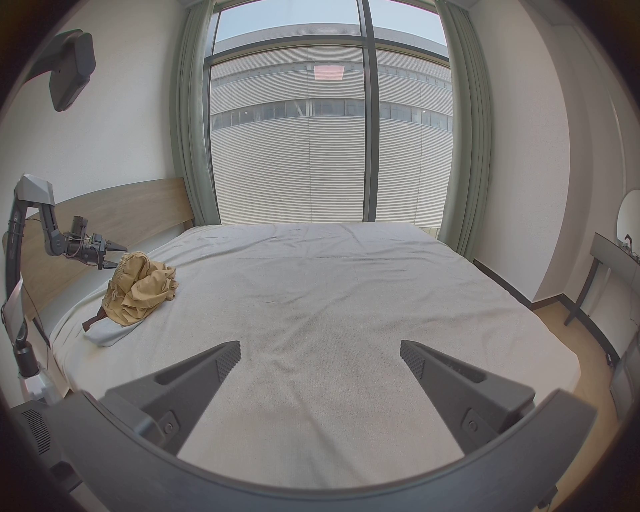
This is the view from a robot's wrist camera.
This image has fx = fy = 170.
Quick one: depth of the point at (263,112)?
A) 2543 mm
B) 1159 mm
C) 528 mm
B
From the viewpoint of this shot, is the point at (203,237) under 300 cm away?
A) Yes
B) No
A
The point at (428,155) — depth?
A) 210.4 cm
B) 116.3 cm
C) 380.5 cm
B
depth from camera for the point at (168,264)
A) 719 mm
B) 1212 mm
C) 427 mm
A
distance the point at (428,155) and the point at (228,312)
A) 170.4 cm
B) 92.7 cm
A
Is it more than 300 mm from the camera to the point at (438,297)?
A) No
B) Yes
B
